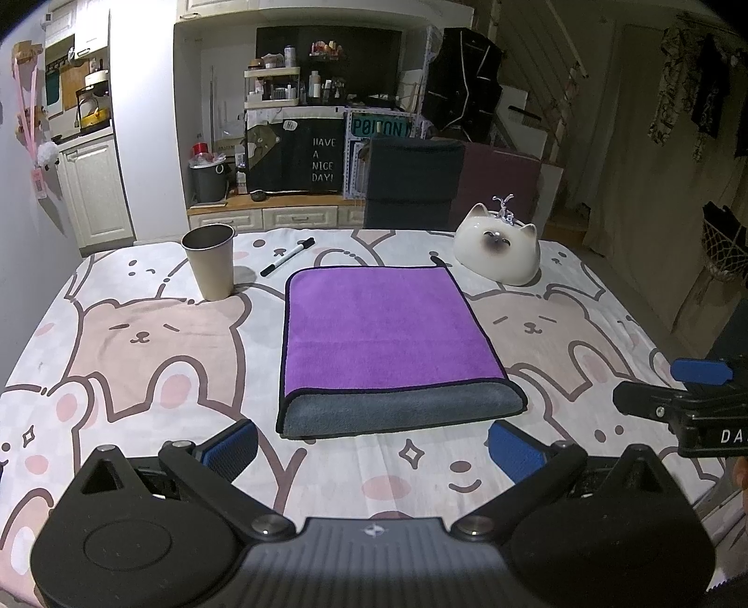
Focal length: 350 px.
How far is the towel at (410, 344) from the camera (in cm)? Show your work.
Real size: about 29.5 cm
Opposite edges: (281, 356), (488, 337)
Size in pixels = sqrt((488 - 281)^2 + (356 - 337)^2) = 208 px
Distance from the camera = focal length * real size / size in pixels = 350 * 29.5 / 208 = 49.6 cm
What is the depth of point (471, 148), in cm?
172.3
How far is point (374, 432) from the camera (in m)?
0.376
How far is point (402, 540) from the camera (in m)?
0.056
